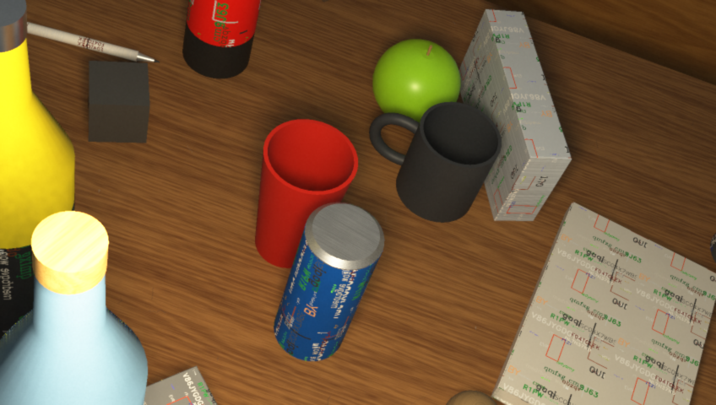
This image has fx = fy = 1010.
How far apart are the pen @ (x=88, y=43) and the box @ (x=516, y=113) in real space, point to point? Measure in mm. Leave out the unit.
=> 370
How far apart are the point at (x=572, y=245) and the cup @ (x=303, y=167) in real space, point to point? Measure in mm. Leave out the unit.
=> 243
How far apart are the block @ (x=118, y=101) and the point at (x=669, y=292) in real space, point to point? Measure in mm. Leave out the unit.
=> 475
